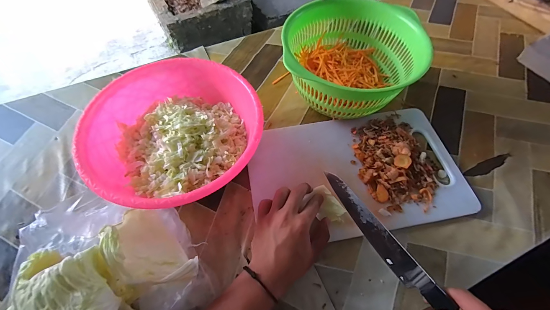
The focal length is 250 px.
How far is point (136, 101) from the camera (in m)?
0.327
